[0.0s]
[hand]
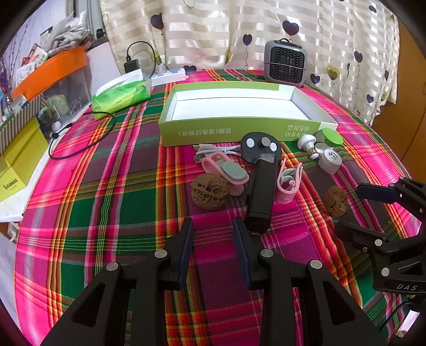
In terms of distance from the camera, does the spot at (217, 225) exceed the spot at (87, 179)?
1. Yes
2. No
2.
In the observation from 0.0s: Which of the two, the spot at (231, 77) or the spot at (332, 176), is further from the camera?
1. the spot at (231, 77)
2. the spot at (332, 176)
1.
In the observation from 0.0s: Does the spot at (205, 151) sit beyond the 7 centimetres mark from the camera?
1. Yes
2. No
1.
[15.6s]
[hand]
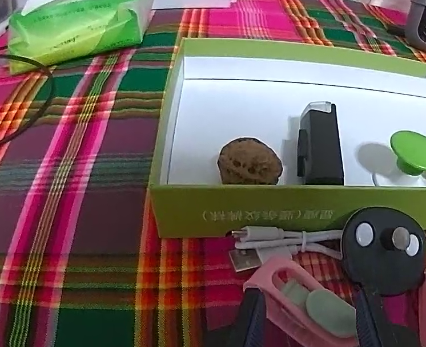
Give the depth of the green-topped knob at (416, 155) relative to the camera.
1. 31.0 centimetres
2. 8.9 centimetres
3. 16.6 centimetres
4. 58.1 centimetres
3.
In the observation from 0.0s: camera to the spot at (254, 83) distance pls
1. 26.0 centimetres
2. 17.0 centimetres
1.
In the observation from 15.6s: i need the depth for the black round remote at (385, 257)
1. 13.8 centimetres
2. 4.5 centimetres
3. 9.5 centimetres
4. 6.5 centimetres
1.
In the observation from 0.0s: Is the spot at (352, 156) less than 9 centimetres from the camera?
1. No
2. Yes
1.
